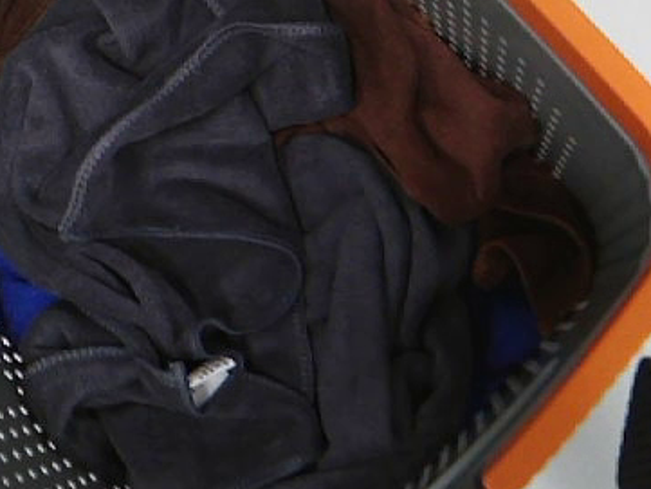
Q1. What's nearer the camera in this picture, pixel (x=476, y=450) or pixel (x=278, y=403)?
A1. pixel (x=476, y=450)

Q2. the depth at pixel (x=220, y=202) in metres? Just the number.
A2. 0.436

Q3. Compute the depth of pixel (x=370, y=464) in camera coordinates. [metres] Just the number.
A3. 0.364

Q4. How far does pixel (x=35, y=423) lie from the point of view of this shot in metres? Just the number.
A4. 0.388

